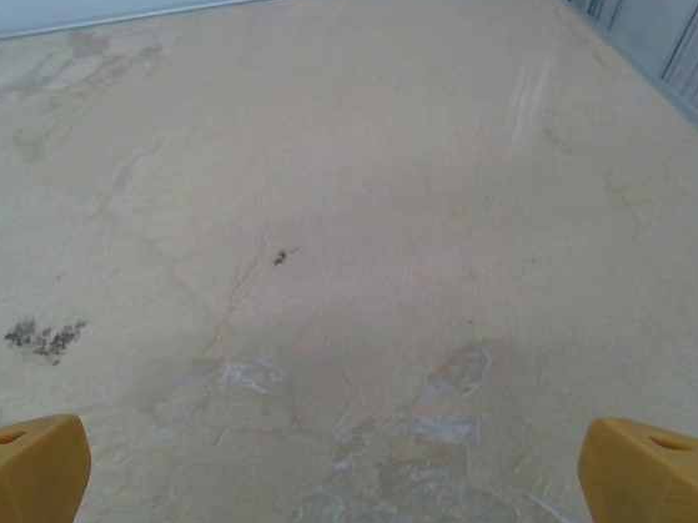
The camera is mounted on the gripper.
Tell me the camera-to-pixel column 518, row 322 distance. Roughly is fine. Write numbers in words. seven inches
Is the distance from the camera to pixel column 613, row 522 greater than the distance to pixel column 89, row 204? no
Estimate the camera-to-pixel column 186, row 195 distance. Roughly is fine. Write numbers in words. nine inches
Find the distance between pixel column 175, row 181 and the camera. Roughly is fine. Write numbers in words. ten inches
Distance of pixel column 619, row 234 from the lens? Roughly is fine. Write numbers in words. eight inches
